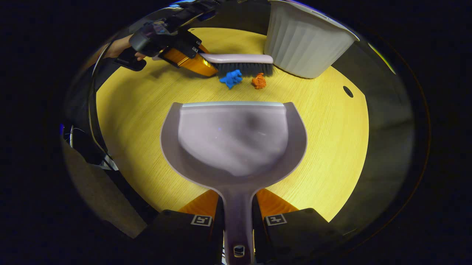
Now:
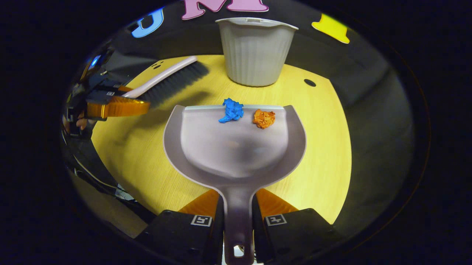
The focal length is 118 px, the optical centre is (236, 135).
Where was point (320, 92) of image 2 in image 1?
[354, 104]
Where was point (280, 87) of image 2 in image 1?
[319, 85]
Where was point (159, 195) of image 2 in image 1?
[149, 172]
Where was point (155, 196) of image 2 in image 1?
[144, 172]
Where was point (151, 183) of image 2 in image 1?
[143, 156]
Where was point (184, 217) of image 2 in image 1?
on the gripper
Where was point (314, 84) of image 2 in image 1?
[351, 95]
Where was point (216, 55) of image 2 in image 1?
[256, 32]
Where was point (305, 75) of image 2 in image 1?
[345, 82]
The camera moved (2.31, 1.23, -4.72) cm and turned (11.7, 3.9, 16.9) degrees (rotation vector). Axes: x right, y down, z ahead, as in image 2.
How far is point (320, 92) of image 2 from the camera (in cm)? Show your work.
Match in image 1: (354, 104)
Lens distortion: too large to triangulate
Depth by eye ≈ 34.0 cm
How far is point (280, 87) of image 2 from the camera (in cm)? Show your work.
Match in image 1: (319, 85)
Lens distortion: too large to triangulate
Depth by eye ≈ 34.5 cm
